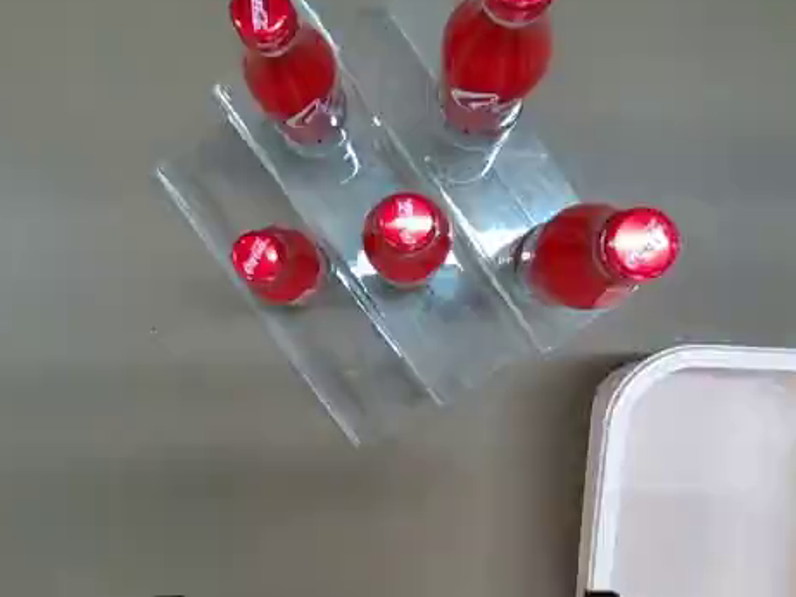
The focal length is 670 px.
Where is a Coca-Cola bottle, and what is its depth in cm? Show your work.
Pixel: (498, 42)
Endpoints: (444, 32), (552, 45)
Size in pixels = sqrt((552 - 444)^2 + (45 - 32)^2) = 109 px
True size ≈ 4.9 cm
Distance = focal length * true size / size in pixels = 670 * 4.9 / 109 = 30.1 cm
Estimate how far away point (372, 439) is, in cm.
58.6
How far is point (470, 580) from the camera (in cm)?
59.9
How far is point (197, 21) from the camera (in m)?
0.549
